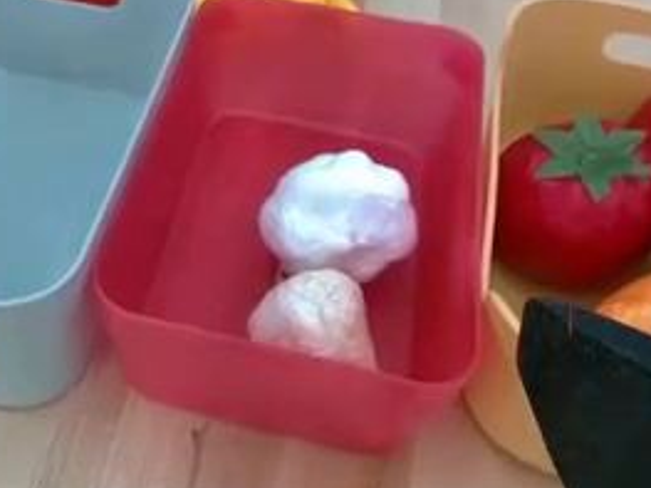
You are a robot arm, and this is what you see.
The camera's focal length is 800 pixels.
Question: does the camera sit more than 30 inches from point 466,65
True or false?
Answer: false

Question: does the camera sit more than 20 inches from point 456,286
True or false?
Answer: false

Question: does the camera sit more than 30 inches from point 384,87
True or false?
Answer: false

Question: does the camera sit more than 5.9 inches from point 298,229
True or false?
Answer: true

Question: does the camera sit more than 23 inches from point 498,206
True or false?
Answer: false

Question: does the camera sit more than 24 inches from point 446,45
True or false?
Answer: false

